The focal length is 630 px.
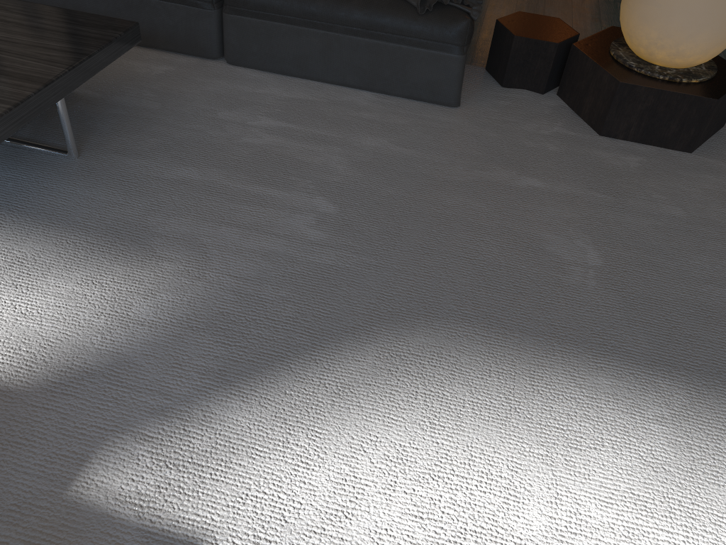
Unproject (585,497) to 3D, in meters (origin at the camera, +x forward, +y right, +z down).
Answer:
(1.33, 0.47, 0.48)

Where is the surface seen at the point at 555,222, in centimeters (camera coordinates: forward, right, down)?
(206, 63, -16)

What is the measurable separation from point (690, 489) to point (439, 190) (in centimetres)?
117

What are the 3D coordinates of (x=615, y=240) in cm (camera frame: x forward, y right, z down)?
(201, 81, -10)

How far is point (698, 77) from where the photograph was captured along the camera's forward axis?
95.7 inches

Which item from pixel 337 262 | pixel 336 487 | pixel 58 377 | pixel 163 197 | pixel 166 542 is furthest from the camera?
pixel 163 197

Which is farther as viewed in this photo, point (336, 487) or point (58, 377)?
point (58, 377)

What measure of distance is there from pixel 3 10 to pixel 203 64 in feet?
2.52

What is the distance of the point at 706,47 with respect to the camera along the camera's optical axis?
2.33 metres

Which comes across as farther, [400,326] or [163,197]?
[163,197]

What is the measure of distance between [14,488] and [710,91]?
8.41 ft

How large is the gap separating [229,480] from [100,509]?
0.25 m

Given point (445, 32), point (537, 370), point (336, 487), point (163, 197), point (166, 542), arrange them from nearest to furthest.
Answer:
point (166, 542)
point (336, 487)
point (537, 370)
point (163, 197)
point (445, 32)

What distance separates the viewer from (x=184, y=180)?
6.76 feet

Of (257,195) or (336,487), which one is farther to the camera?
(257,195)

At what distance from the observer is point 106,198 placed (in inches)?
76.7

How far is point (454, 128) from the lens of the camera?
8.11ft

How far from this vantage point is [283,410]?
1.43 meters

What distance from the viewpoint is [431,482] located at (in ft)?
4.35

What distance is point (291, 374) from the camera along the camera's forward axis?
4.94 ft

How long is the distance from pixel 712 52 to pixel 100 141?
7.43 feet

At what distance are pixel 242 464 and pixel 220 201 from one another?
3.10 ft

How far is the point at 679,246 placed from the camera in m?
2.01
